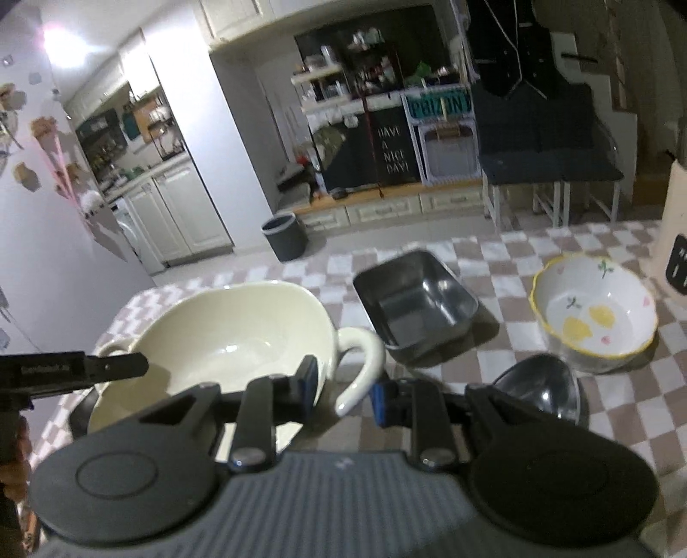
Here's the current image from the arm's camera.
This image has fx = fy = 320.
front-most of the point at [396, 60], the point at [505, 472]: point at [505, 472]
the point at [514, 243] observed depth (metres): 0.41
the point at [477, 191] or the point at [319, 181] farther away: point at [319, 181]
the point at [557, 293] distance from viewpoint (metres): 0.32
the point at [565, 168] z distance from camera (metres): 1.25
